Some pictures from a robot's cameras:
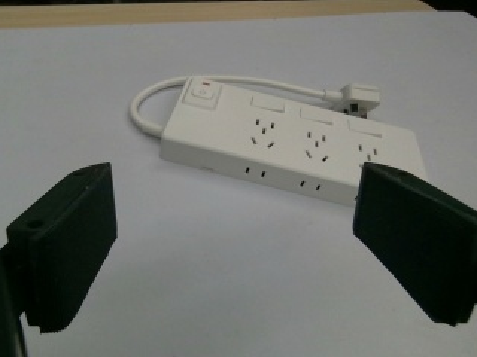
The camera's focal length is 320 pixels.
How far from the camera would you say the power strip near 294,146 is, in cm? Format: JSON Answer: {"value_cm": 26}
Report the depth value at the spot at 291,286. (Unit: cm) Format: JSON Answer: {"value_cm": 21}
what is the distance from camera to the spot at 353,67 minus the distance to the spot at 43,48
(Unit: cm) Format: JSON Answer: {"value_cm": 9}
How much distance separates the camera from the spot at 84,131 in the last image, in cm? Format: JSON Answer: {"value_cm": 26}
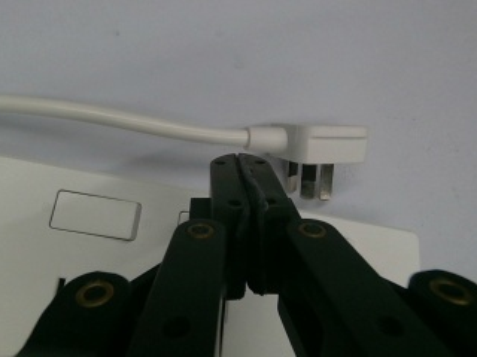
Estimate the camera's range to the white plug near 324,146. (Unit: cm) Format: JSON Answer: {"value_cm": 14}
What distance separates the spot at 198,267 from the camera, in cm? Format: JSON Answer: {"value_cm": 6}
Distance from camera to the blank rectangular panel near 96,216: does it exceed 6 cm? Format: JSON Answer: {"value": true}
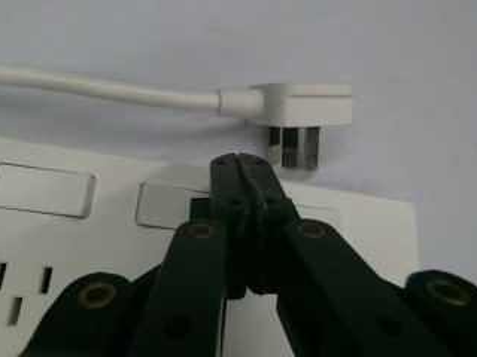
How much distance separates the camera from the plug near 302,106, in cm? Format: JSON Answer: {"value_cm": 12}
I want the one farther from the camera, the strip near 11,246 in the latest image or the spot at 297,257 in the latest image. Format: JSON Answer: {"value": "strip near 11,246 in the latest image"}
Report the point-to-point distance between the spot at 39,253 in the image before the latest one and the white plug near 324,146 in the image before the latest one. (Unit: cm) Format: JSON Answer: {"value_cm": 11}
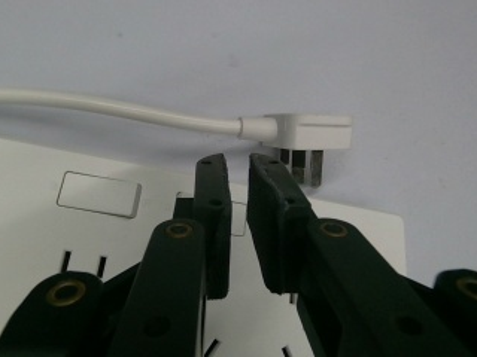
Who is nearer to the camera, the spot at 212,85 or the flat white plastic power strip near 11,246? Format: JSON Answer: {"value": "flat white plastic power strip near 11,246"}
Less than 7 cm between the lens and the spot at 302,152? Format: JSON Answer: {"value": false}
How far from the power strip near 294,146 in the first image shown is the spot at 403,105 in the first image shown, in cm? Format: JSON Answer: {"value_cm": 19}
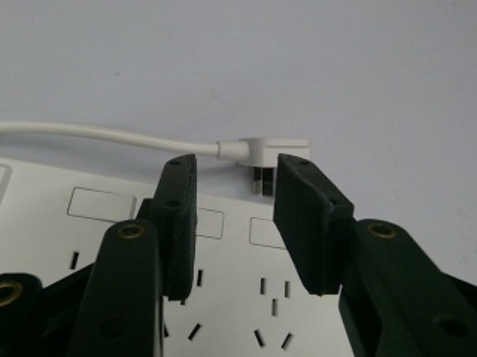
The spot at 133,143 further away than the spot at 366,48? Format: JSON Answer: {"value": false}
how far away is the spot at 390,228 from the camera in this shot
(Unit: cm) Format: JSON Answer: {"value_cm": 8}
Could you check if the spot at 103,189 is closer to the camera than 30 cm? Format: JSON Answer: {"value": true}
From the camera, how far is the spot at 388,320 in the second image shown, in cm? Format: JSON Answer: {"value_cm": 5}
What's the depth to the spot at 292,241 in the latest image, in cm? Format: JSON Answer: {"value_cm": 10}
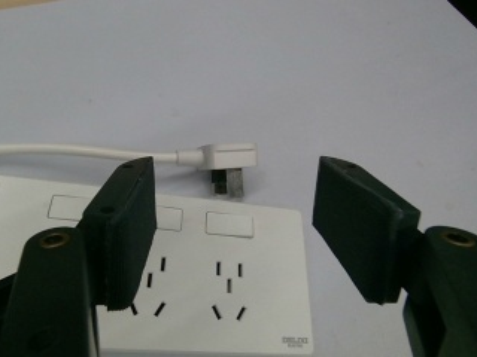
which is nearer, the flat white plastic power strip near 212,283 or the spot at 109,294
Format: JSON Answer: {"value": "spot at 109,294"}
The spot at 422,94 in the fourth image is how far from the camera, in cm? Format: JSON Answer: {"value_cm": 22}
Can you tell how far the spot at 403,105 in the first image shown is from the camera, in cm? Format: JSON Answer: {"value_cm": 37}
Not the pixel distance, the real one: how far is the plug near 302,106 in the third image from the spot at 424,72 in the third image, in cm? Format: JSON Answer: {"value_cm": 11}
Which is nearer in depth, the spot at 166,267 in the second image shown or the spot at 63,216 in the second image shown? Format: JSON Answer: {"value": "spot at 166,267 in the second image shown"}
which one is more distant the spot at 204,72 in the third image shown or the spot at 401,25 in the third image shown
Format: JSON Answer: {"value": "spot at 401,25 in the third image shown"}
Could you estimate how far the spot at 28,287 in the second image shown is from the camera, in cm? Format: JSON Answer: {"value_cm": 10}
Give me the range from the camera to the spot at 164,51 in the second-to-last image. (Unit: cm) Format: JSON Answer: {"value_cm": 22}
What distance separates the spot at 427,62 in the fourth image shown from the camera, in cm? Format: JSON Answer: {"value_cm": 23}
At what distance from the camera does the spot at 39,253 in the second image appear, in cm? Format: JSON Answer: {"value_cm": 10}
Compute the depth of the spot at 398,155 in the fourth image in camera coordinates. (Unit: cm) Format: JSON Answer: {"value_cm": 20}
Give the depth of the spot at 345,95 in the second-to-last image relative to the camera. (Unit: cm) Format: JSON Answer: {"value_cm": 25}
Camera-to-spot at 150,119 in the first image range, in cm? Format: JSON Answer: {"value_cm": 29}
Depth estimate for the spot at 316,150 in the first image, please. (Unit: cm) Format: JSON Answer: {"value_cm": 26}
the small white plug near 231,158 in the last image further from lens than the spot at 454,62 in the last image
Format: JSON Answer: {"value": false}
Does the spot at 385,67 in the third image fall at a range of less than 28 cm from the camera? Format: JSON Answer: {"value": true}
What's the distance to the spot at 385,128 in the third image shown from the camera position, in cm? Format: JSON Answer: {"value_cm": 17}
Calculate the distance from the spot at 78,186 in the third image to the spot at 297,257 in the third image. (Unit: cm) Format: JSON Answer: {"value_cm": 7}
